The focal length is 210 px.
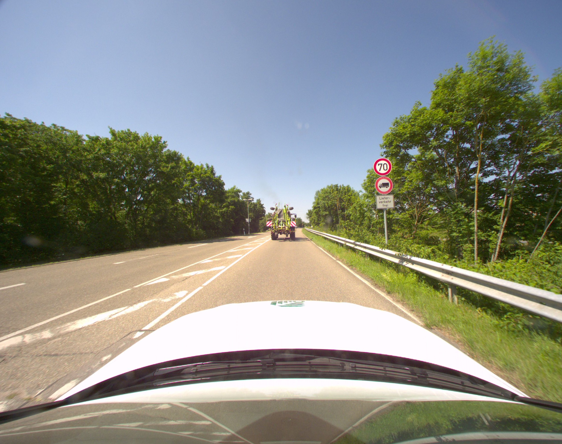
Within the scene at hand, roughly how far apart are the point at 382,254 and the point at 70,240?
2027cm

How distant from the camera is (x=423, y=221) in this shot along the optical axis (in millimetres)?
19400

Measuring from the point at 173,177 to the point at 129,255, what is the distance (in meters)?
11.7

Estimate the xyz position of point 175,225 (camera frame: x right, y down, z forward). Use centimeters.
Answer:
(-1334, 60, 2565)

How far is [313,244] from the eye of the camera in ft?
48.8

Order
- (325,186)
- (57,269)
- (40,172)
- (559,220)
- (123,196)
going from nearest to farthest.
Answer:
1. (57,269)
2. (559,220)
3. (40,172)
4. (123,196)
5. (325,186)

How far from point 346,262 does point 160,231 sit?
2217cm

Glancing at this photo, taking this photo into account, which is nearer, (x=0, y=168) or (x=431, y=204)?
(x=0, y=168)

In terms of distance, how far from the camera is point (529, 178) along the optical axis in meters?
10.1

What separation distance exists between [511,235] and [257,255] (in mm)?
12170

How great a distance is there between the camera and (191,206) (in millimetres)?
31241

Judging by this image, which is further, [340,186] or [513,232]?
[340,186]

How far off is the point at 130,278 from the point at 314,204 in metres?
39.0

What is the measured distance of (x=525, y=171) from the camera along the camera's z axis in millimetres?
8893

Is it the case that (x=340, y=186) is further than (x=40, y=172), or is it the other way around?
(x=340, y=186)

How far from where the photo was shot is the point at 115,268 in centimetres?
778

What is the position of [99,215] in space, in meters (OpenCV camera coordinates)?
(-14.88, -0.39, 16.91)

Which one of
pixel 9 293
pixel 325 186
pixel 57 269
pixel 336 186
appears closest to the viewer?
pixel 9 293

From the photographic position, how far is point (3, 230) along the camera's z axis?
12123 millimetres

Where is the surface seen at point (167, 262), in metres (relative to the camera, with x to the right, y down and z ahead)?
(-4.97, 1.74, 8.86)

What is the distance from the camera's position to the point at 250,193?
61.8 metres

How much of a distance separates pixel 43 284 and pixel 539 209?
18.3 m

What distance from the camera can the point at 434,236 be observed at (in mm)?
17702
